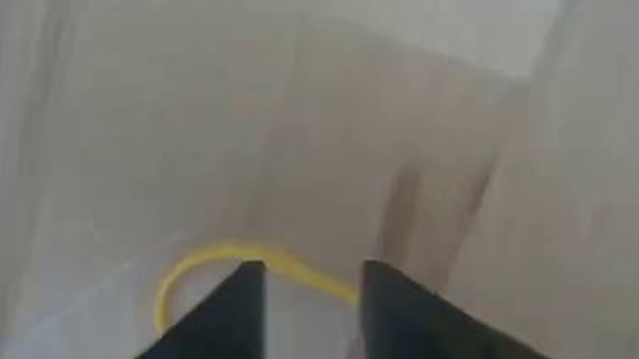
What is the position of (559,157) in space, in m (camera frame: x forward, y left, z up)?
(0.122, -0.050, 0.004)

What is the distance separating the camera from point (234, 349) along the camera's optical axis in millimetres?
68

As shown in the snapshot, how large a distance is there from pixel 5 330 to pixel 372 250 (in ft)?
0.291

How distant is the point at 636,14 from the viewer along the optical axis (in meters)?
0.118

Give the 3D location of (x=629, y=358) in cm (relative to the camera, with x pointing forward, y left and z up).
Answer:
(13.2, -7.0, -4.1)

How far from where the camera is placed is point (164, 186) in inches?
4.69

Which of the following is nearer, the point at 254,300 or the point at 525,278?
the point at 254,300

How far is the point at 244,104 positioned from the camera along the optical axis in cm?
11.7

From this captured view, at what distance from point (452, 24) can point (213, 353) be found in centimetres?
8.2

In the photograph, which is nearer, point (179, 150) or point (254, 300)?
point (254, 300)

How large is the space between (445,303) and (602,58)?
0.215ft

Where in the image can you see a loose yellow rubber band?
(198, 271)

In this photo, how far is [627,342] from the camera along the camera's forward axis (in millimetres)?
131

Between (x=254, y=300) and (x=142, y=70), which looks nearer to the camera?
(x=254, y=300)

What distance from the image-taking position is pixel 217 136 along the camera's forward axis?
118 millimetres

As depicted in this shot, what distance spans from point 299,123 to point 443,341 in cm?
5.9

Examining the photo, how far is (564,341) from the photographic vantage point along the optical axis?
13.0cm

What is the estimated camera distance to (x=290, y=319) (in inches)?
4.96
